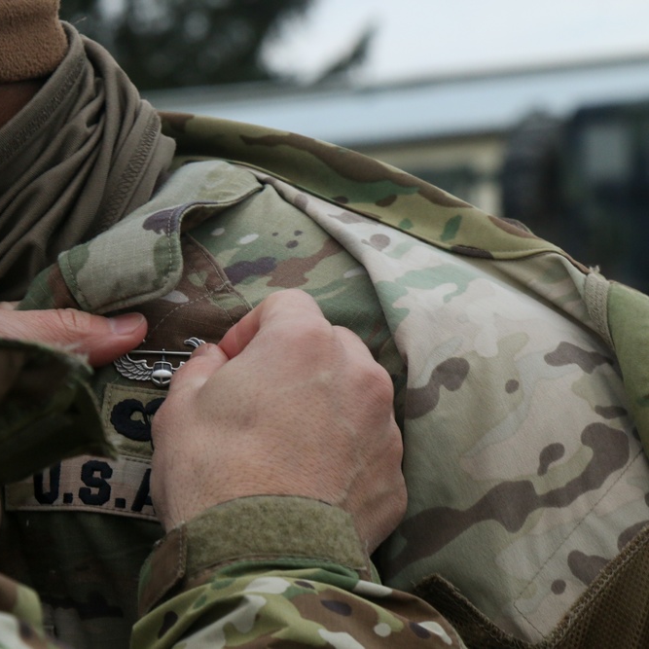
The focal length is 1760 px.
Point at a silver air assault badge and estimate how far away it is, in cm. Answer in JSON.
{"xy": [157, 368], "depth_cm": 63.5}
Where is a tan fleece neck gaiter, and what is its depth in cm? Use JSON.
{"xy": [30, 191], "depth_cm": 66.8}
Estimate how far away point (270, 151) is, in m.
0.732
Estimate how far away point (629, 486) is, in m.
0.614
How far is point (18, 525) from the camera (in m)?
0.635
